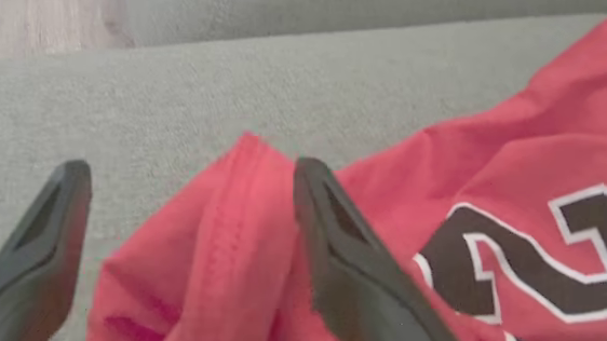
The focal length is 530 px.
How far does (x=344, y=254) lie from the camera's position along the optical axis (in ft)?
0.277

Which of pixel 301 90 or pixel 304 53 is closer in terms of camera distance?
pixel 301 90

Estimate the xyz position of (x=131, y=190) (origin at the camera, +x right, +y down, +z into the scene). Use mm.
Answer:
(-73, 9, 219)

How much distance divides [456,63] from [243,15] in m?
0.193

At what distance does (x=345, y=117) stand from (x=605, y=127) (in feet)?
0.367

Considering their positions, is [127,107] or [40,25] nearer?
[127,107]

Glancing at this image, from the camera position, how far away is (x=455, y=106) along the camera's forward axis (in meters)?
0.299

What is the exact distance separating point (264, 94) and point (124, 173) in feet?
0.305

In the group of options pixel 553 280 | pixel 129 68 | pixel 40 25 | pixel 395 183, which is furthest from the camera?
pixel 40 25

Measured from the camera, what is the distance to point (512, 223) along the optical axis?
0.183 metres

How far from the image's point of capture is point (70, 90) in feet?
0.862

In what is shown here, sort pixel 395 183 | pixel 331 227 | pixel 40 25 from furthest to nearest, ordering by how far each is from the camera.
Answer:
pixel 40 25
pixel 395 183
pixel 331 227

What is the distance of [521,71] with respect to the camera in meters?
0.336

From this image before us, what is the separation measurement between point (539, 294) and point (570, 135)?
0.053m

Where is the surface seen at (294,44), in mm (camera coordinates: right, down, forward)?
(-6, -80, 337)

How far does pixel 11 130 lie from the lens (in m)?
0.232

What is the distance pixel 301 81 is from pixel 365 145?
0.060m

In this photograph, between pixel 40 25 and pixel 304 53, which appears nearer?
pixel 304 53

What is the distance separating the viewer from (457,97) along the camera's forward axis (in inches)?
12.05

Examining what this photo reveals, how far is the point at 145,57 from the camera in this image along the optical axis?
0.300 m

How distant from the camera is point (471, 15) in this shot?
0.526 metres

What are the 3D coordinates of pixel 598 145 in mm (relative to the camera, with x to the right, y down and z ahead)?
(92, -9, 187)

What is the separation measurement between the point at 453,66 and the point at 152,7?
0.323 m
